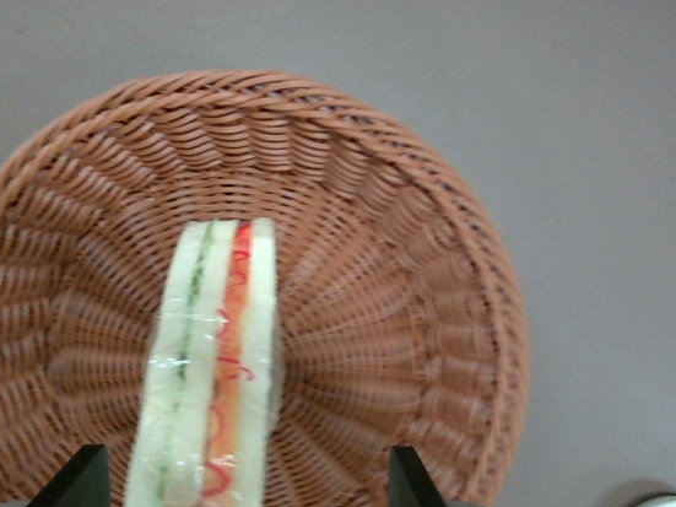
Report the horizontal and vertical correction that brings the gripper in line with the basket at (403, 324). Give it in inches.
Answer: 3 in to the right, 1 in up
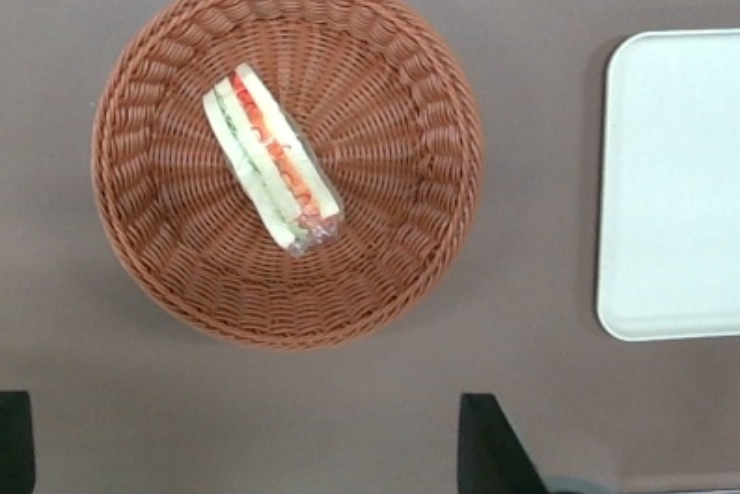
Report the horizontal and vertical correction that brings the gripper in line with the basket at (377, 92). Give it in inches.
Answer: 3 in to the right, 2 in up
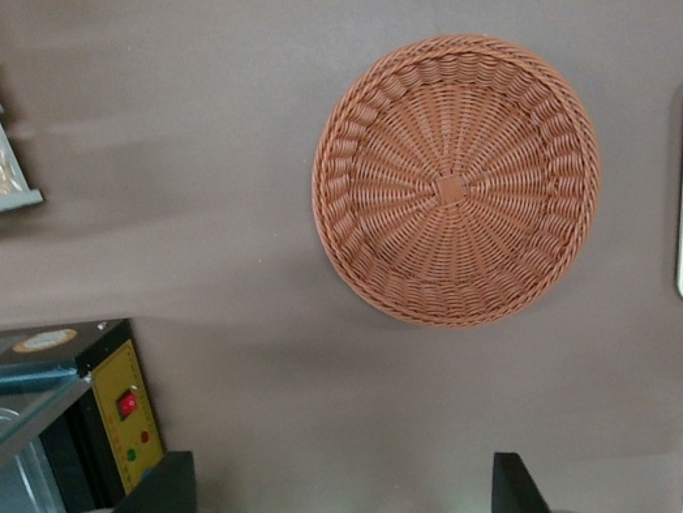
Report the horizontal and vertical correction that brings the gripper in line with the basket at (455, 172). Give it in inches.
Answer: 4 in to the right, 5 in up
